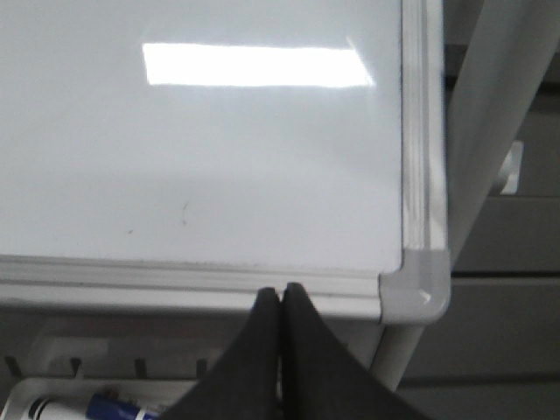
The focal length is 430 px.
Query: From the tips of the fingers, how far forward along the approach axis is the tray @ x=52, y=392? Tell me briefly.
Result: Roughly 13.8 cm.
Query: What left/right and up/down correction puts the tray @ x=52, y=392 dead ahead of the jaws? Tell me briefly.
Result: Just 15.9 cm to the left and 15.9 cm down.
